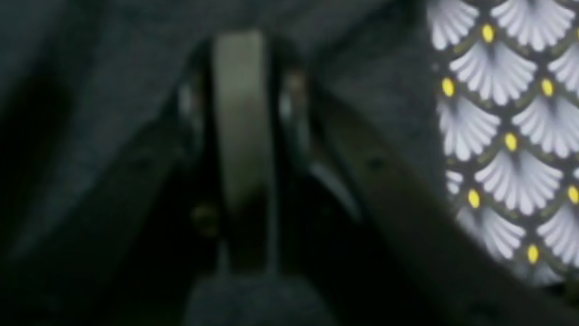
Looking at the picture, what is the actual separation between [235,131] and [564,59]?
0.536ft

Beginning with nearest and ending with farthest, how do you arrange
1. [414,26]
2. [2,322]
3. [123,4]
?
1. [2,322]
2. [123,4]
3. [414,26]

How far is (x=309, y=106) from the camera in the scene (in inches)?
3.68

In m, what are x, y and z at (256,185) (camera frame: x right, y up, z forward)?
(-0.006, -0.004, 0.096)

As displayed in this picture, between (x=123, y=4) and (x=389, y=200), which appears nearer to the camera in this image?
(x=389, y=200)

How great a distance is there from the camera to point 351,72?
0.624ft

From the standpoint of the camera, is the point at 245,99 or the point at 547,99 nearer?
the point at 245,99

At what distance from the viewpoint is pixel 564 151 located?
0.684ft

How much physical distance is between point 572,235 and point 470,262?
162mm

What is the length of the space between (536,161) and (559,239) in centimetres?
2.8

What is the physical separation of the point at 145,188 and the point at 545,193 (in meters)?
0.168

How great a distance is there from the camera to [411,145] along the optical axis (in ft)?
0.634

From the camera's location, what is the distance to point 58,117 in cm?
16.5

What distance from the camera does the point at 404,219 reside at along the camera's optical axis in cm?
7.2

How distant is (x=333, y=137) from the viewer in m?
0.087

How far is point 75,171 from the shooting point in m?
0.166

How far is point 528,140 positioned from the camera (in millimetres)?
206

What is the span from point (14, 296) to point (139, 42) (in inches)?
4.89

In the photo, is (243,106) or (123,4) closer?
(243,106)

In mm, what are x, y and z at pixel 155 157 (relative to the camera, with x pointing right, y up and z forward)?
(-21, 1, 85)

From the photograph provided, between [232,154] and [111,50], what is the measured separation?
0.308ft

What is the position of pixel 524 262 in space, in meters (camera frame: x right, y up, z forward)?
(0.080, -0.034, 0.201)

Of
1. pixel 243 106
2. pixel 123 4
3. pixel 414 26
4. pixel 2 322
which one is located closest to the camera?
pixel 2 322
